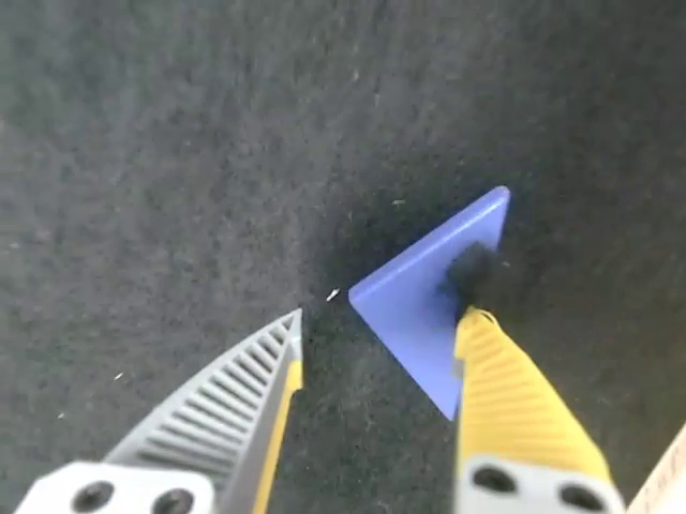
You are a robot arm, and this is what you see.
the point at [220, 329] range from camera - 0.131 metres.
greater camera distance (the point at [442, 462], the point at [354, 80]) - The point at [442, 462].
the point at [142, 486] distance from lens - 0.071 metres.
the point at [114, 54] z distance from camera - 0.108 metres.
distance camera to the point at [397, 64] - 0.108 metres.
direct distance the point at [442, 462]–the point at [57, 34] - 0.152 metres.
